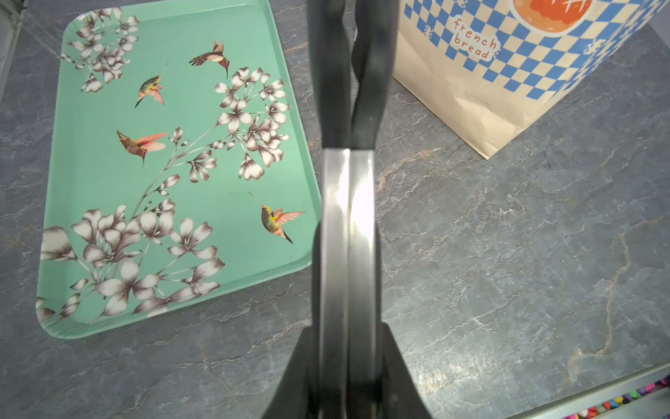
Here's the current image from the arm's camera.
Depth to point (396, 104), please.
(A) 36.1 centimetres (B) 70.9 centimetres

(A) 36.1 centimetres

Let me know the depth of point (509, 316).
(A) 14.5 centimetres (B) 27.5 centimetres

(B) 27.5 centimetres

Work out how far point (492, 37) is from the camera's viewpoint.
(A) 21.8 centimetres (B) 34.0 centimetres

(A) 21.8 centimetres

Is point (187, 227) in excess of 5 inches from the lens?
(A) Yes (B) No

(A) Yes

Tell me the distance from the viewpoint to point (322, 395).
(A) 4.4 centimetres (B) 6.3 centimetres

(B) 6.3 centimetres

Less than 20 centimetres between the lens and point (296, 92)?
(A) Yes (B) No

(B) No

